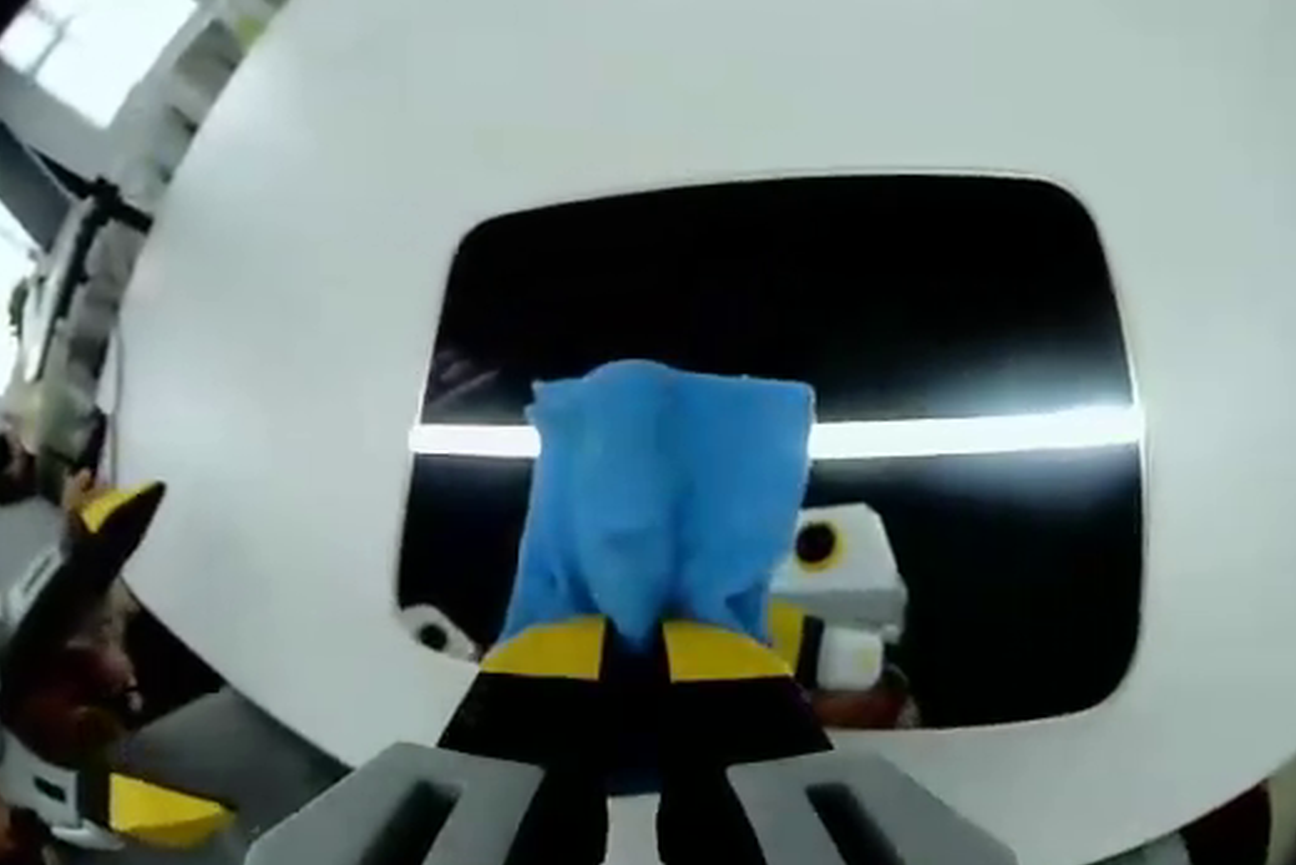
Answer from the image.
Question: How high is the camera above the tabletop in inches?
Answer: Approx. 5.7 inches

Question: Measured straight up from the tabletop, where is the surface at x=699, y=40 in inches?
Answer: Approx. 0.0 inches

